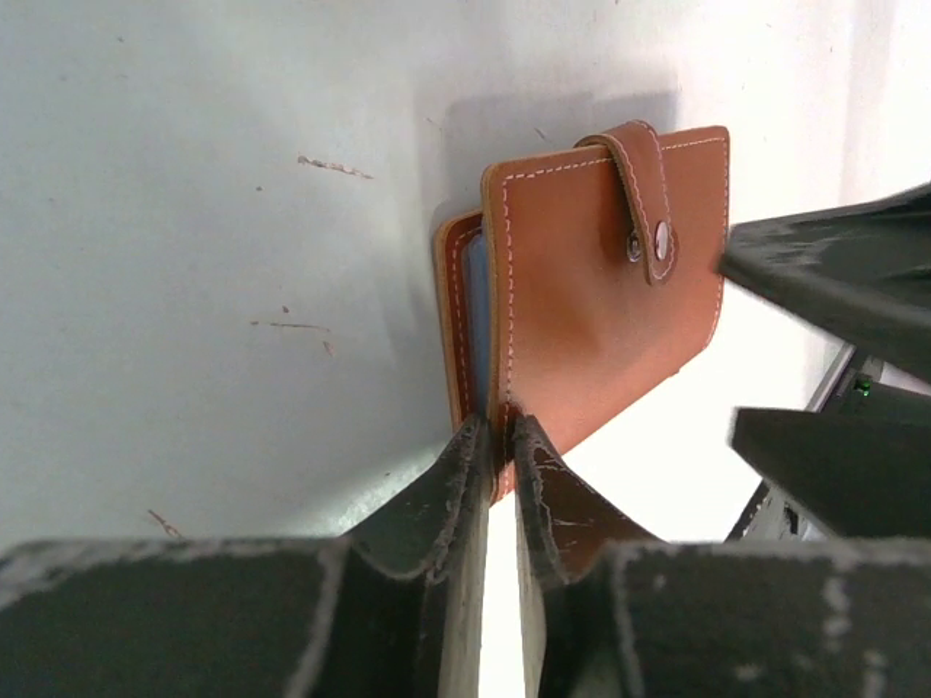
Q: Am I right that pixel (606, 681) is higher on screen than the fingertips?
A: No.
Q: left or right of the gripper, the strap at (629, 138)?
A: Hmm, right.
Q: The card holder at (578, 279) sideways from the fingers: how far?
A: I'd say 1.9cm to the right.
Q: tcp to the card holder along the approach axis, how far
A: 2.6cm in the pointing direction.
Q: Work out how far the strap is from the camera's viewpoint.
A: The strap sits about 14.9cm away.
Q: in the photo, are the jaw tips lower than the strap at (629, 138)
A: Yes.
